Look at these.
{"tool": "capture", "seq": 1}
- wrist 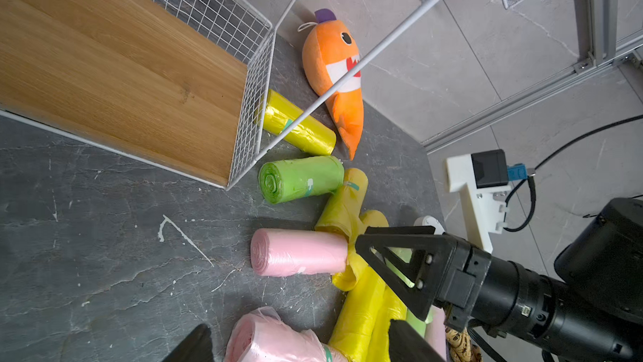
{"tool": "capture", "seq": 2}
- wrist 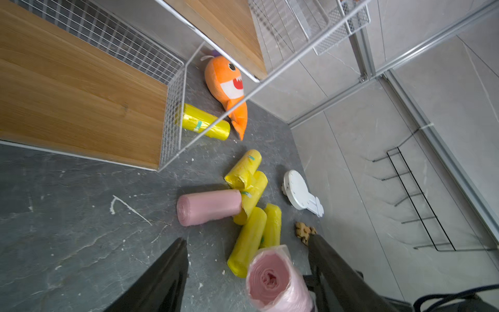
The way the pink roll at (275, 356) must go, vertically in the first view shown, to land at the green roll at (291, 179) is up.
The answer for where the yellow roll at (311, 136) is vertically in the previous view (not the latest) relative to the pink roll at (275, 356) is up.
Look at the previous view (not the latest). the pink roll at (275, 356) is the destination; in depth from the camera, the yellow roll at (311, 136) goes closer
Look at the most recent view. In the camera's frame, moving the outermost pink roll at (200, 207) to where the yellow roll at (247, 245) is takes 81 mm to the right, 86 mm down and 46 mm forward.
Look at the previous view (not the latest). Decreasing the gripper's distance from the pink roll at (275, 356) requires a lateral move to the left.
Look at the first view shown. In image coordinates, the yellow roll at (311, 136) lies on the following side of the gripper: right.
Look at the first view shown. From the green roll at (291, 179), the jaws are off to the right as seen in the photo.
